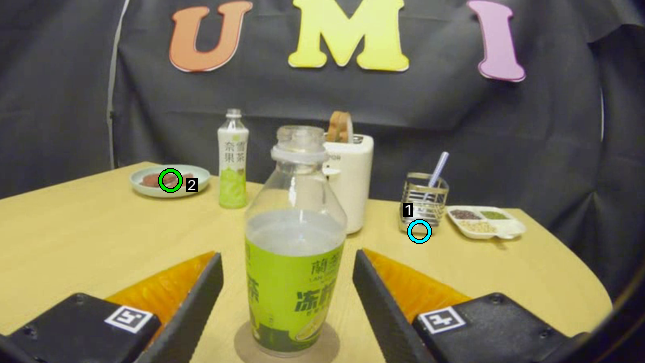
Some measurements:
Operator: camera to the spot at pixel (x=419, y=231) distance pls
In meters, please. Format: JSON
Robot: {"result_m": 0.473}
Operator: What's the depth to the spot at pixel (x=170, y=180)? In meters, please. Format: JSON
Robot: {"result_m": 0.618}
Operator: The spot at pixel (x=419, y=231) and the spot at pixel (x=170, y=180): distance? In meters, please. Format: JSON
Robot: {"result_m": 0.617}
